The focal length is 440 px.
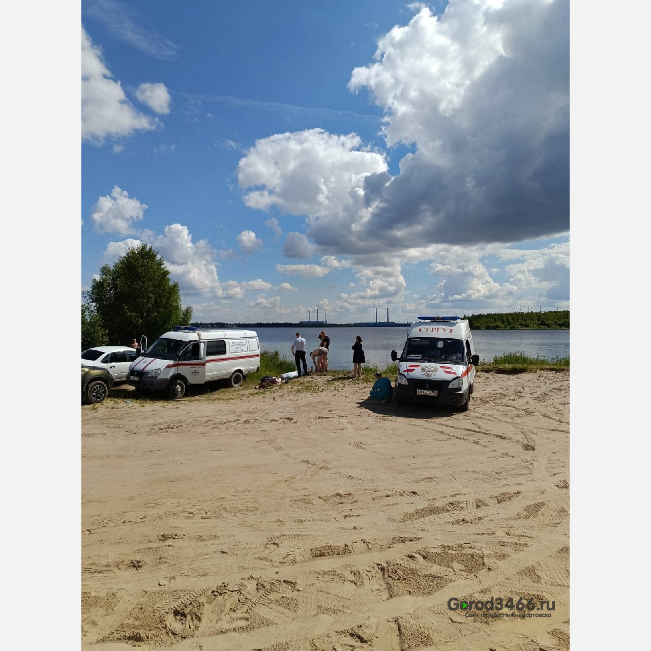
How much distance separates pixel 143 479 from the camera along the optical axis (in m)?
6.70

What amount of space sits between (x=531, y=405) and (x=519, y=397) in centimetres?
117

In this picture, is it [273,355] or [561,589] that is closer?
[561,589]

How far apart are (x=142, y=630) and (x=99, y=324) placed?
81.2 feet

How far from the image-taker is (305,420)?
10914 millimetres

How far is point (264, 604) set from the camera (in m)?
3.63

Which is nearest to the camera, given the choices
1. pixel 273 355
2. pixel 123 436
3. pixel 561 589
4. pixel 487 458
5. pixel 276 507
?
pixel 561 589

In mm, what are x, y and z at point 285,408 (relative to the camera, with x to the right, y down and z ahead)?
(-1148, 2375, 12672)

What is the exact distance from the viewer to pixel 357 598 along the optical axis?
3705 mm

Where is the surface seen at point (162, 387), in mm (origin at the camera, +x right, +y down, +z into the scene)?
(-5459, 2087, 14766)

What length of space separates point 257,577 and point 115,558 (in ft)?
4.91

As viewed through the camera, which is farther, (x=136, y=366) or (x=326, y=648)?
(x=136, y=366)

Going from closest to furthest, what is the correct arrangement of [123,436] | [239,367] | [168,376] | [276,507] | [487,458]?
[276,507]
[487,458]
[123,436]
[168,376]
[239,367]

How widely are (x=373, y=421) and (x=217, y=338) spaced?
27.5ft

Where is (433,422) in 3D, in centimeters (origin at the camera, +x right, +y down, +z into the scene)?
(259, 235, 1062)

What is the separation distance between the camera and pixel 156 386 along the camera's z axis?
14633 millimetres

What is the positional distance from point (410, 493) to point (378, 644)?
9.62ft

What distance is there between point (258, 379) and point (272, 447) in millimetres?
11070

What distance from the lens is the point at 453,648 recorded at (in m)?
3.18

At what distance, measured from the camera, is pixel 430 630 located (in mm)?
3342

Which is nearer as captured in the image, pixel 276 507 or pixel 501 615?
pixel 501 615

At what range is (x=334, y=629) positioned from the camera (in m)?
3.36

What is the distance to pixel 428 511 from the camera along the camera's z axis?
5.45m
